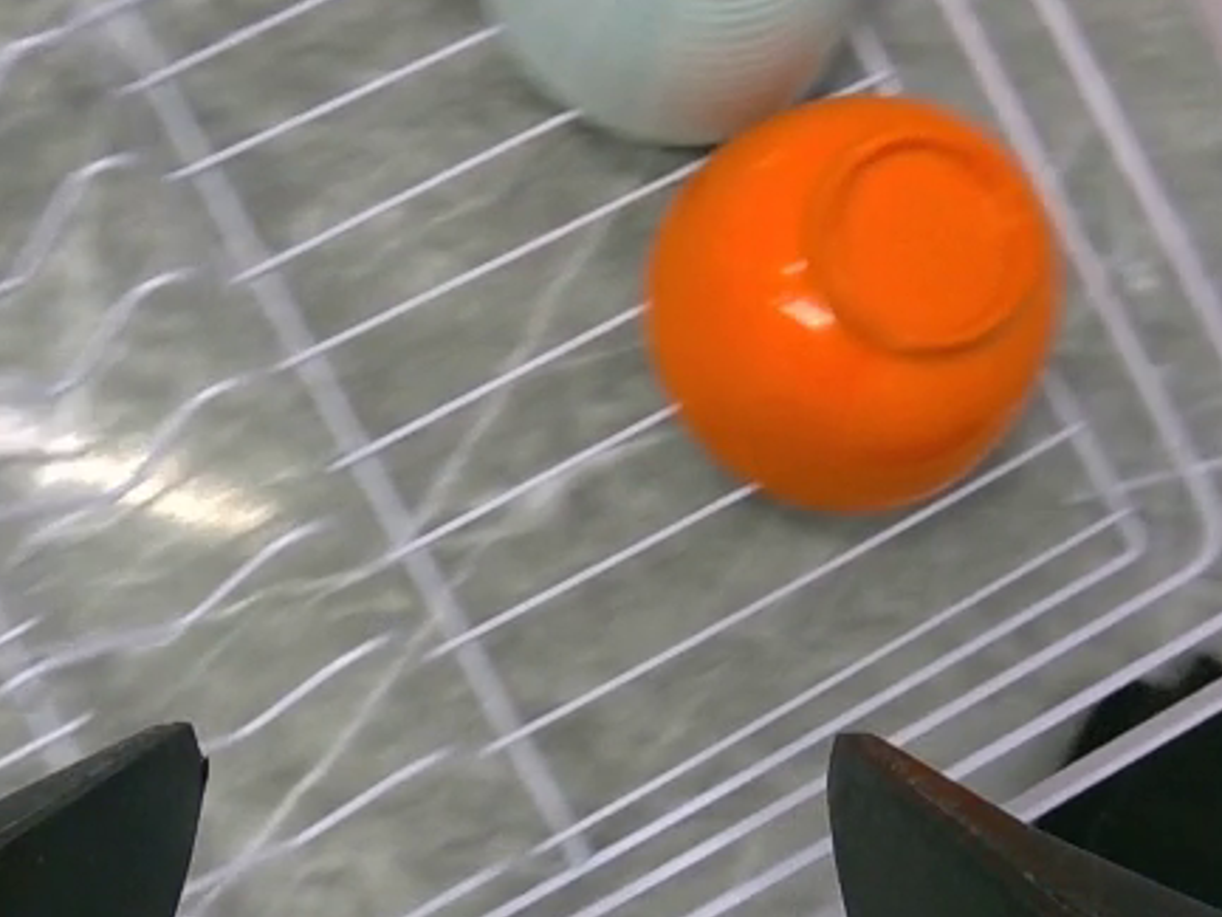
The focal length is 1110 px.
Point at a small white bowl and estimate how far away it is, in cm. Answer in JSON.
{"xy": [678, 46], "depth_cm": 28.8}
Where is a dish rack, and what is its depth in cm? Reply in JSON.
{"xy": [134, 328], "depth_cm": 32.7}
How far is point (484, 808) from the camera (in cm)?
33.4
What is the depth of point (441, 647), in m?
0.334
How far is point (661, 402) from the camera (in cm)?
34.2
